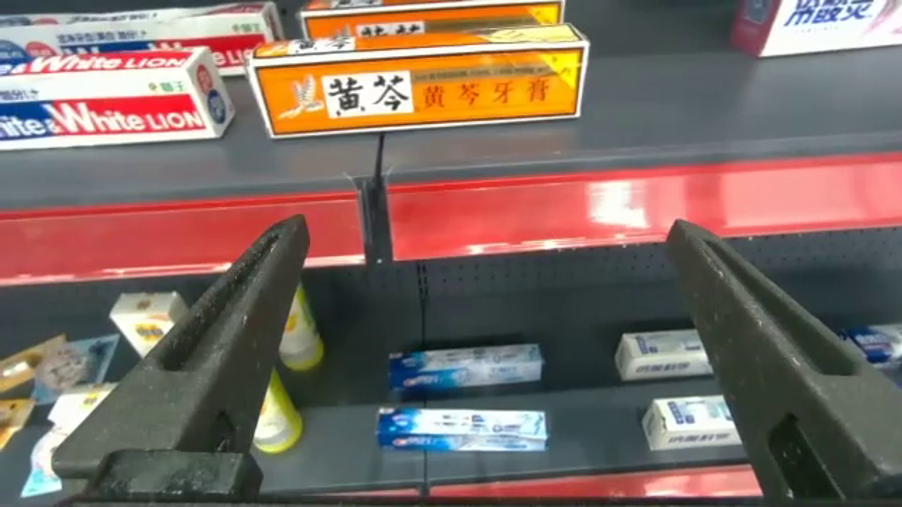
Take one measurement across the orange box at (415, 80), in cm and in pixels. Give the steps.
Actual size ≈ 18.8 cm
Opposite edges: (253, 91), (585, 69)
Apparent size = √((585 − 253)² + (91 − 69)²) = 333 px
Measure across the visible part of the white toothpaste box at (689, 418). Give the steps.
Actual size ≈ 5.7 cm
Opposite edges: (688, 398), (692, 447)
Apparent size = √((692 − 688)² + (447 − 398)²) = 49 px
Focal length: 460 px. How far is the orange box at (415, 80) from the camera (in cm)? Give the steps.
Depth = focal length × actual size ÷ apparent size = 460 × 18.8 ÷ 333 = 26.0 cm
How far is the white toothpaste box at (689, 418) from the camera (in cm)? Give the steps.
Depth = focal length × actual size ÷ apparent size = 460 × 5.7 ÷ 49 = 53.5 cm
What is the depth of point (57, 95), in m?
0.263
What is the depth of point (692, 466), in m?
0.534
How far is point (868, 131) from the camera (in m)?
0.268
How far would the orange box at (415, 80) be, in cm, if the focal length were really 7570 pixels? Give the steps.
Depth = focal length × actual size ÷ apparent size = 7570 × 18.8 ÷ 333 = 427.4 cm
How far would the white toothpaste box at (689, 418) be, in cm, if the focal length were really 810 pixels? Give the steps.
Depth = focal length × actual size ÷ apparent size = 810 × 5.7 ÷ 49 = 94.2 cm
